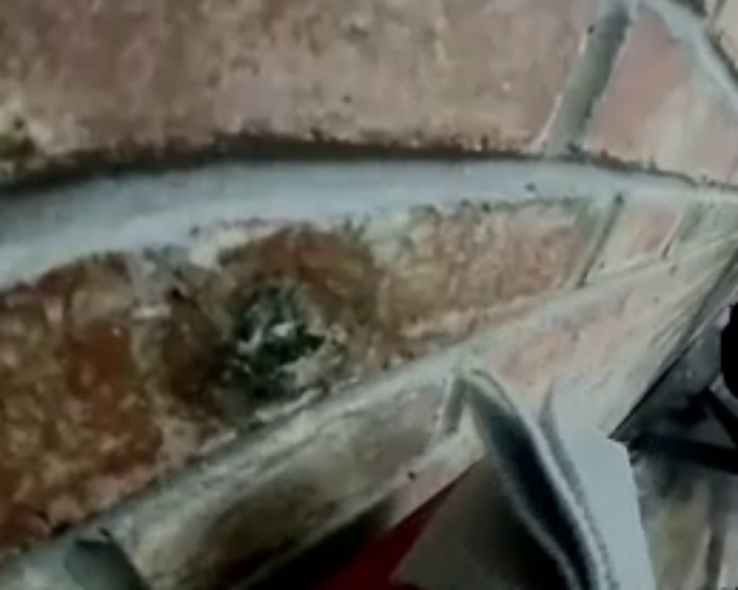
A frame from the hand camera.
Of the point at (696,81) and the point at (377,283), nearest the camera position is the point at (377,283).
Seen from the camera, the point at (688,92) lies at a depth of 0.133 metres.
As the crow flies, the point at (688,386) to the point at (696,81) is 1.295 metres.
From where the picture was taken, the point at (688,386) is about 1.049 metres away.
